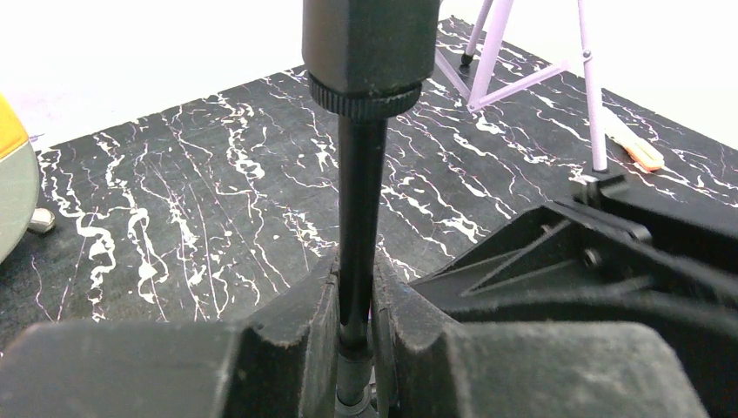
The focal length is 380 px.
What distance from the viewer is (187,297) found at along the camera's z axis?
0.33 m

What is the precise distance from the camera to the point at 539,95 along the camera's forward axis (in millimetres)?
568

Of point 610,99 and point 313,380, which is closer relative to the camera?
point 313,380

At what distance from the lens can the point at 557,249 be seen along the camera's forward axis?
0.13m

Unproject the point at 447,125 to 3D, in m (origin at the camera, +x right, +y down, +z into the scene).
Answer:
(0.116, -0.118, 0.509)

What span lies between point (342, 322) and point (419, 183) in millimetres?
333

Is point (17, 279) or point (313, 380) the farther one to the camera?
point (17, 279)

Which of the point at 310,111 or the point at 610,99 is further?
the point at 610,99

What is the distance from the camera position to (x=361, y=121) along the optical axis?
6.7 centimetres

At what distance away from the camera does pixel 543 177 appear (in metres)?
0.45

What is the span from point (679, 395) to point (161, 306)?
14.23 inches

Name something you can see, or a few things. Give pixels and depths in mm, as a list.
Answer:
- orange-tipped stick (640, 152): 467 mm

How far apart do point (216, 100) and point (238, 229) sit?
0.25 metres

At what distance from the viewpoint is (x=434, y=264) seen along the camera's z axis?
36.2cm

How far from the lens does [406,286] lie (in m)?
0.10

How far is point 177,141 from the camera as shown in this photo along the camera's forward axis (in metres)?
0.47

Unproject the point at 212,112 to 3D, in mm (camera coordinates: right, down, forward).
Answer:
(-205, -137, 515)

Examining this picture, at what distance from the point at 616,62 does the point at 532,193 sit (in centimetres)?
36.2
